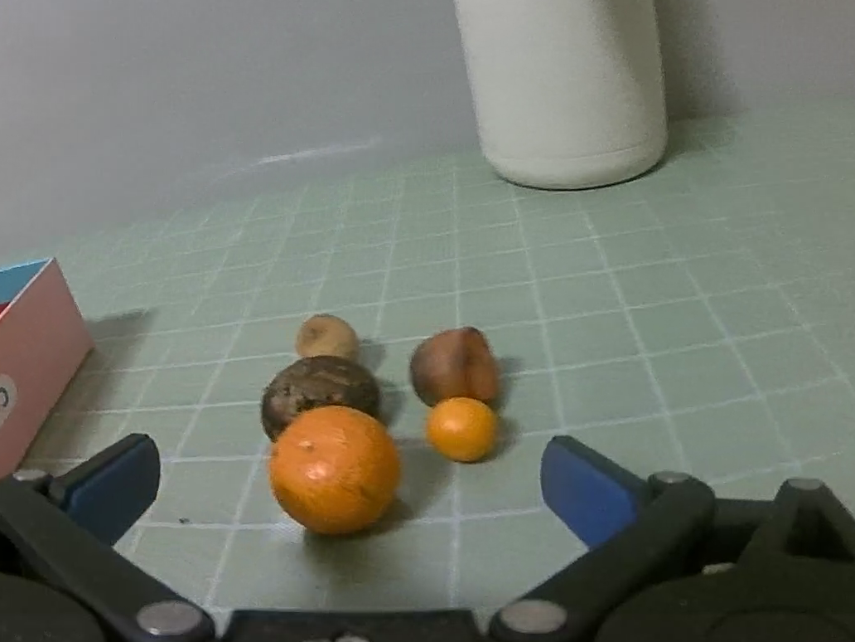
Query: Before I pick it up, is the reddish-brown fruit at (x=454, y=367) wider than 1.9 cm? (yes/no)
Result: yes
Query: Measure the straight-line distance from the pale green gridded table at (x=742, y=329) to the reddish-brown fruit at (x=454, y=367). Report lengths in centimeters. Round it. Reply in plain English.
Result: My estimate is 12 cm.
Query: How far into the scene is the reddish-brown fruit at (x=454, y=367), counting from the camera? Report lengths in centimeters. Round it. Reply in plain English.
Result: It's 20 cm away.
